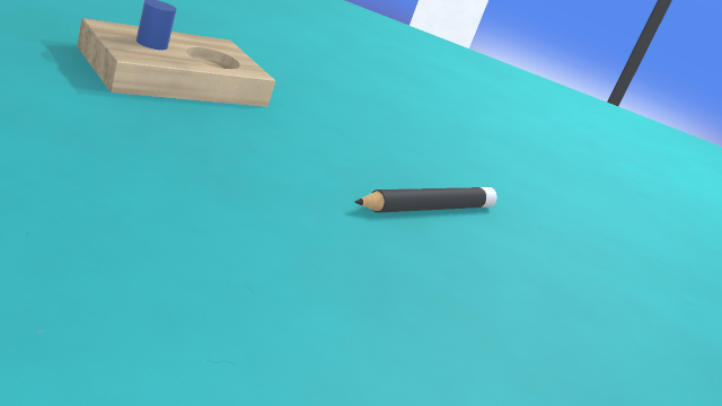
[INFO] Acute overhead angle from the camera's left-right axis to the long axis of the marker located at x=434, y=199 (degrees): 37
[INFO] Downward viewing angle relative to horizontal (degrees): 24
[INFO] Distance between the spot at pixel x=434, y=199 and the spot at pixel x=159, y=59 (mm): 164
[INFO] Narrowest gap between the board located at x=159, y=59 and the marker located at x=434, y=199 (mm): 111
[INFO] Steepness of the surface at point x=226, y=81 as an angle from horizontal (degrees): 90
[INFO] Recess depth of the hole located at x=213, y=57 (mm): 6
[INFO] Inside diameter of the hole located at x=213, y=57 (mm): 31
